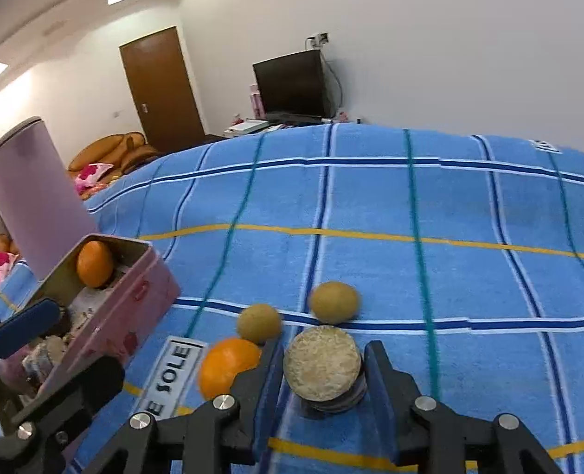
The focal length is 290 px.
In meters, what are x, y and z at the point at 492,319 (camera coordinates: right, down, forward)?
(0.118, 0.046, 0.132)

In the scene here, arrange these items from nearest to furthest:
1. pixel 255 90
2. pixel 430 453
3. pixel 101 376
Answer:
pixel 430 453 < pixel 101 376 < pixel 255 90

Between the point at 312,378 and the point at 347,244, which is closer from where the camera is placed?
the point at 312,378

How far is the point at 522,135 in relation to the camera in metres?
0.798

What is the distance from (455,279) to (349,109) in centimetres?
163.8

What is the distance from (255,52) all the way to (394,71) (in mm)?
1418

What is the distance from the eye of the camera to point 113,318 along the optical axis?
16.0 cm

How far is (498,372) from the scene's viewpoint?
10.6cm

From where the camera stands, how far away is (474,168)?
209mm

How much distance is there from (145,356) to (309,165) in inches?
8.58

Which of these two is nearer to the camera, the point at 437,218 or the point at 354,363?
the point at 354,363

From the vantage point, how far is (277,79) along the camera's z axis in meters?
1.782

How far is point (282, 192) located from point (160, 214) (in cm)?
15.0

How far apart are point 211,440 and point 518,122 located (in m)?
1.266

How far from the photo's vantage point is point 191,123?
155.33 inches

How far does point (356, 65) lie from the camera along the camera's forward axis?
4.440 ft

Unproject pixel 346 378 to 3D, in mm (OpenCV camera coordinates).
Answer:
(21, 56, 102)

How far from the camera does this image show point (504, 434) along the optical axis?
0.046 metres

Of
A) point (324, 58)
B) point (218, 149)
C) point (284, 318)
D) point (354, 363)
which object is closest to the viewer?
point (354, 363)

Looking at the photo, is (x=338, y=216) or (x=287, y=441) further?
(x=338, y=216)

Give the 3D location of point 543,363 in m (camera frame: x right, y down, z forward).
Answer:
(0.135, 0.064, 0.097)

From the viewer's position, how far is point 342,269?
196 millimetres

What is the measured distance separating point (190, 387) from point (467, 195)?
0.253 m
